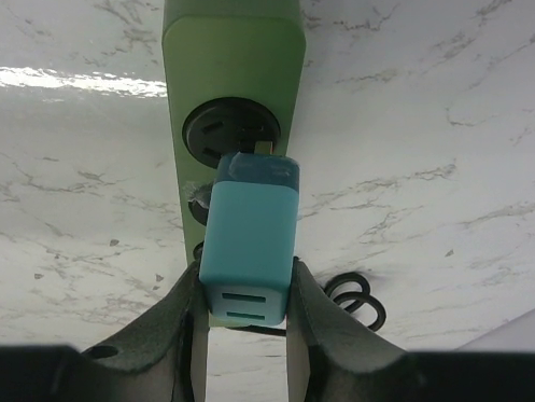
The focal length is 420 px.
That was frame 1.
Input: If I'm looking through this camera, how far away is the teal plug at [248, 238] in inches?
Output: ~4.7 inches
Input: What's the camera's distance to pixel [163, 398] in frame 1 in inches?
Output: ~2.4 inches
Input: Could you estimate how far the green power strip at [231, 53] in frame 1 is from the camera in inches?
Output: ~5.3 inches
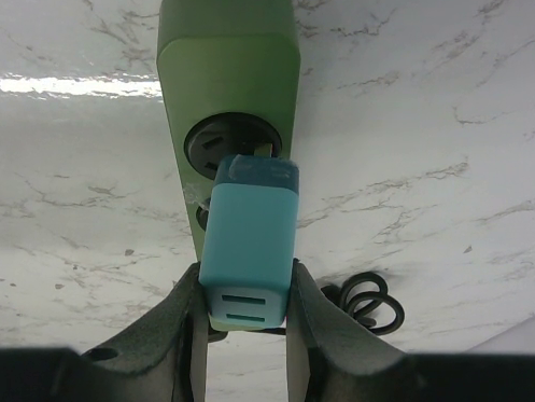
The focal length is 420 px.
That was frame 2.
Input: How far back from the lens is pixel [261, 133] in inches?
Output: ~6.0 inches
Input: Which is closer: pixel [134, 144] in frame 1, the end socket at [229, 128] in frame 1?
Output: the end socket at [229, 128] in frame 1
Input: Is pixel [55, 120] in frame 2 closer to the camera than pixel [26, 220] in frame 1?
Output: yes
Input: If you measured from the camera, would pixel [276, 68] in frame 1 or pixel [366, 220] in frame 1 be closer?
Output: pixel [276, 68] in frame 1
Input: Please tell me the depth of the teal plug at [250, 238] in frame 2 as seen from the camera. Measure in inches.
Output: ~4.7 inches
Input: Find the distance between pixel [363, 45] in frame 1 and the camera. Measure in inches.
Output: ~6.7 inches
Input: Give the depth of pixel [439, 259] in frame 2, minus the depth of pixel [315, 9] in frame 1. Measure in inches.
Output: 7.0 inches
